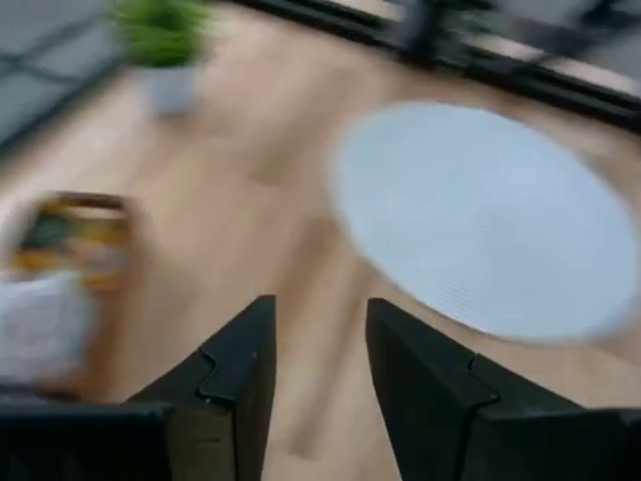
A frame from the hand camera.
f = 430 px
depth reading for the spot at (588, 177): 58.6 cm
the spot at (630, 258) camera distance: 50.4 cm
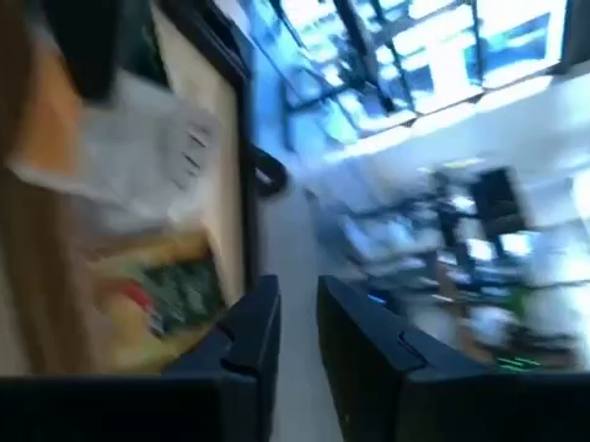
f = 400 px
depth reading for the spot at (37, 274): 18.3 cm
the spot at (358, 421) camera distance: 7.5 cm
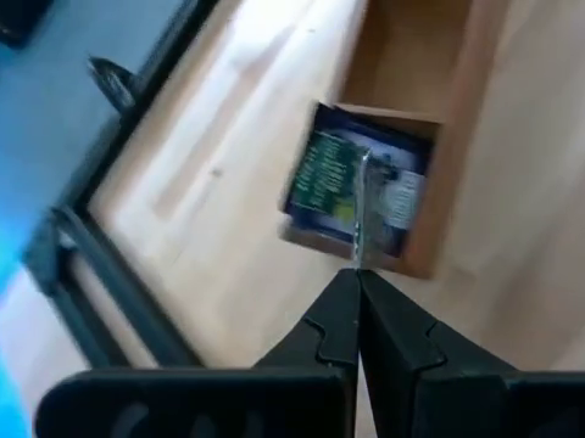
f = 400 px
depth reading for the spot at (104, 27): 208.8 cm
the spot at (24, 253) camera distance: 40.7 cm
